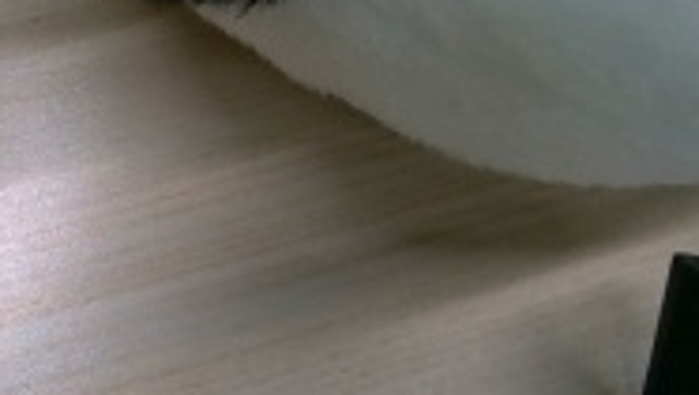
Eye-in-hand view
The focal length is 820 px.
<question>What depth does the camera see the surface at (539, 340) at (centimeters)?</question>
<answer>11.0 cm</answer>
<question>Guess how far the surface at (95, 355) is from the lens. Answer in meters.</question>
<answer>0.097 m</answer>
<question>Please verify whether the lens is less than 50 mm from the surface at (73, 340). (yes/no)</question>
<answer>No</answer>
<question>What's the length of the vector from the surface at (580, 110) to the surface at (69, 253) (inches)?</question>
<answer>2.6 in</answer>
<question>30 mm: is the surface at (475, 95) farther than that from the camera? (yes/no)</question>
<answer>Yes</answer>
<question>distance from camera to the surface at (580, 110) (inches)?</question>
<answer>2.8 in</answer>
